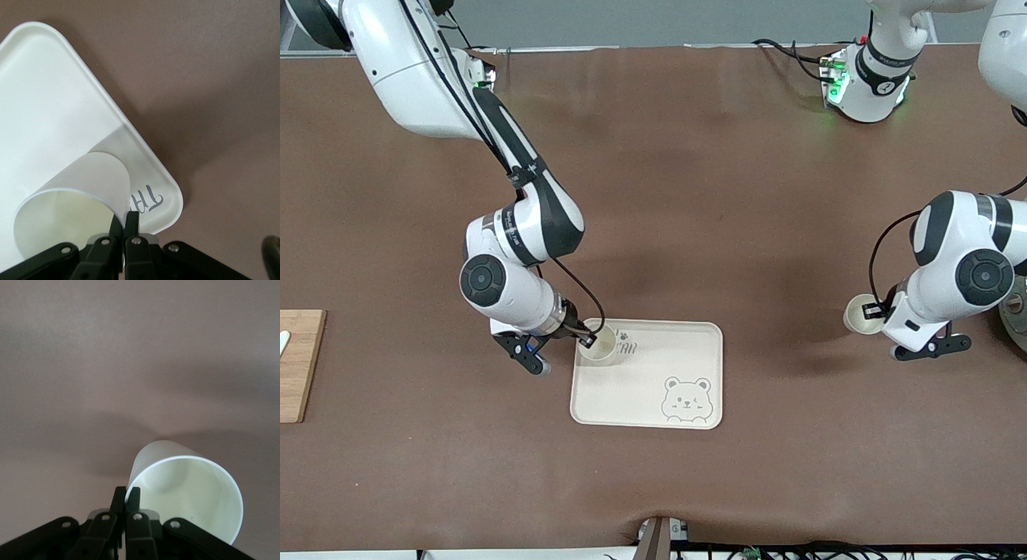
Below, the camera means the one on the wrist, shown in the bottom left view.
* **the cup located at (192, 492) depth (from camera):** 19.7 centimeters
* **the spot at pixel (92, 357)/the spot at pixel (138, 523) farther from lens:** The spot at pixel (92, 357)
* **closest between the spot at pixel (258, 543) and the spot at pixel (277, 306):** The spot at pixel (277, 306)
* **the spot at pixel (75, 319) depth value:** 21.8 centimeters
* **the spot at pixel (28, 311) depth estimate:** 22.0 centimeters
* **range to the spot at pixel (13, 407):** 25.0 centimeters
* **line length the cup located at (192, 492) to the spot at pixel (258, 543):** 14.6 centimeters
